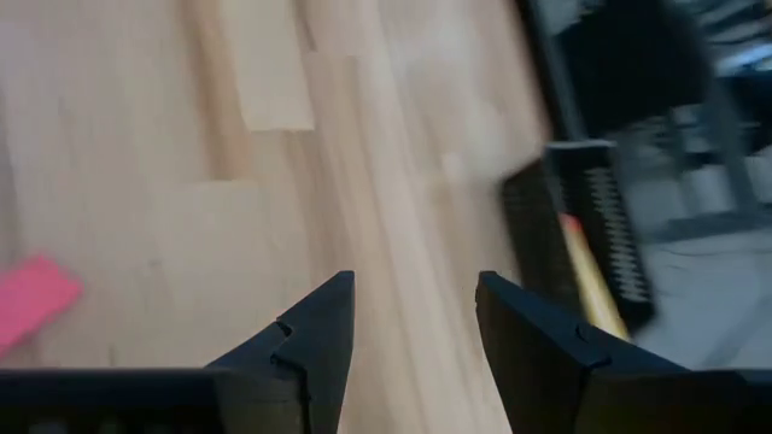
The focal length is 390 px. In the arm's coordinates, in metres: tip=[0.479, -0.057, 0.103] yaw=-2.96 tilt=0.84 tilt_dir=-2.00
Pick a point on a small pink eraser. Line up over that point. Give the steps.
Small pink eraser: at (39, 289)
Spot straight below the gripper: (286, 311)
Gap right in the picture: about -0.097 m
Gap up in the picture: about 0.003 m
Picture right, in the arm's axes = (cos(yaw), sin(yaw)) = (cos(-2.96), sin(-2.96)) = (-0.984, -0.181)
Picture up, in the arm's axes = (-sin(yaw), cos(yaw)) = (0.181, -0.984)
Move = gap right * picture right + gap up * picture up = -0.097 * (-0.984, -0.181) + 0.003 * (0.181, -0.984) = (0.096, 0.015) m
Goal = tip + move = (0.479, -0.057) + (0.096, 0.015) = (0.575, -0.042) m
Length of the move = sqrt(0.096^2 + 0.015^2) = 0.097 m
Lined up before the move (within 0.02 m)? 0.097 >= 0.02, so no
